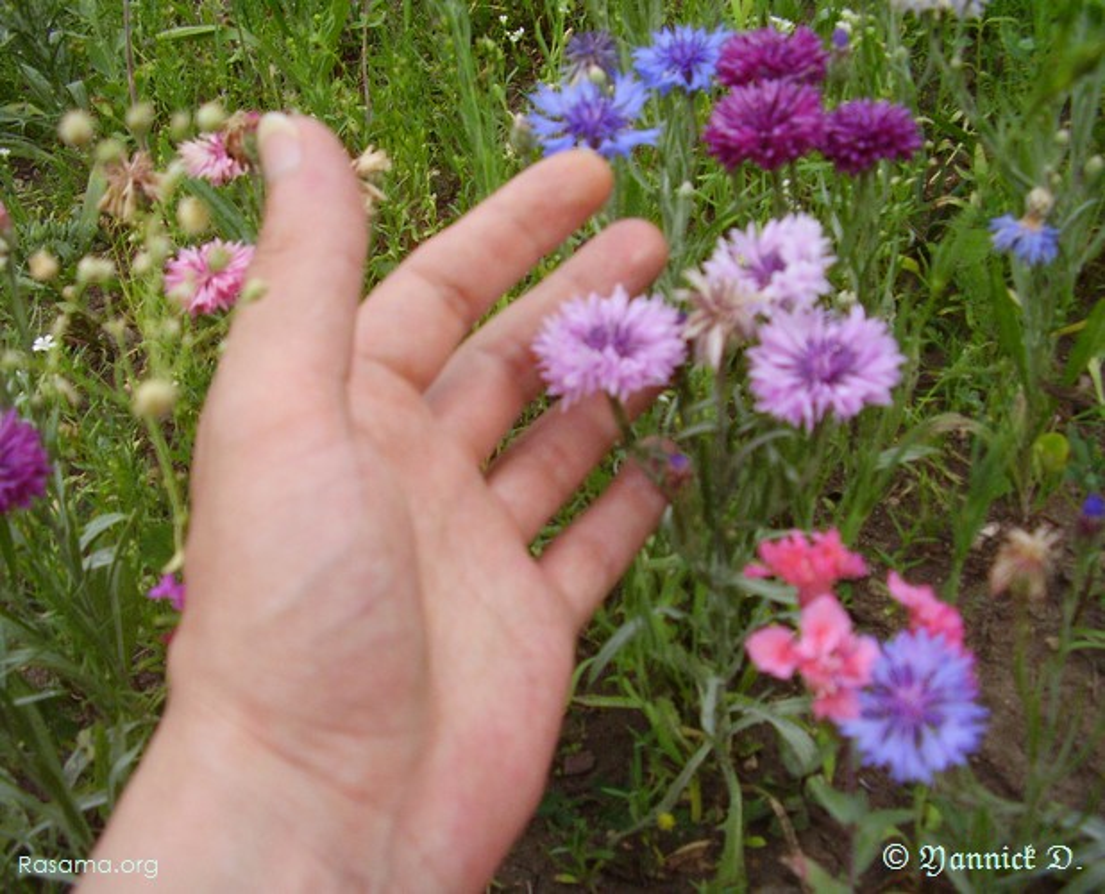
<question>In the real world, how wide is the purple cornflower at (x=918, y=708)? Round it.</question>
<answer>4 centimeters.</answer>
<question>What is the direct line distance between the lavender cornflower at (x=823, y=365) and the purple cornflower at (x=918, y=708)? Round it.</question>
<answer>10 centimeters.</answer>
<question>How far off is the purple cornflower at (x=918, y=708) from whoever took this picture? Round it.</question>
<answer>43 centimeters.</answer>
<question>The lavender cornflower at (x=823, y=365), length end to end? Round it.</question>
<answer>4 centimeters.</answer>
